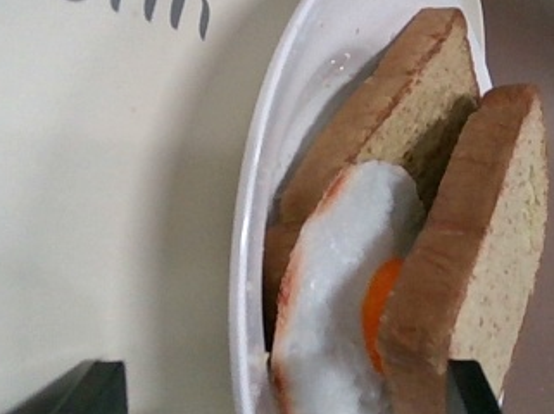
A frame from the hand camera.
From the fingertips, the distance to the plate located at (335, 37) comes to 11 cm.
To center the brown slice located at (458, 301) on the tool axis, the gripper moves 5 cm to the right and 2 cm up.
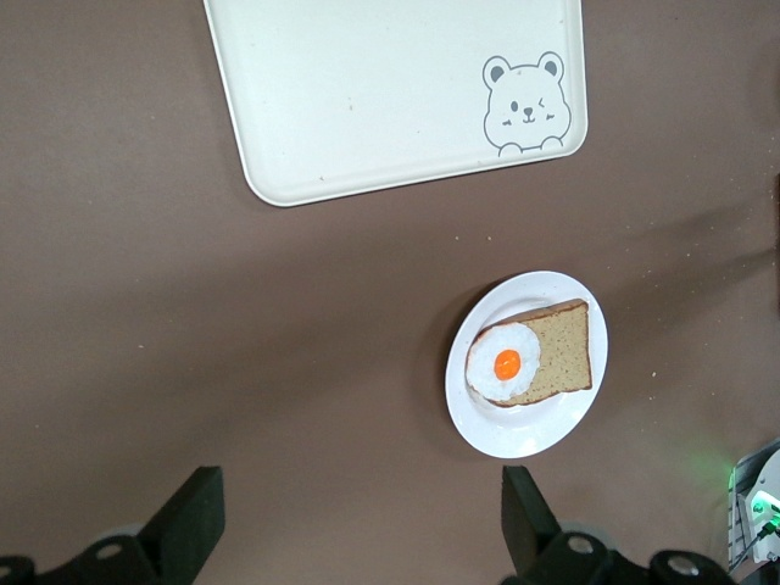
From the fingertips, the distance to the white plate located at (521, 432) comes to 44 cm.
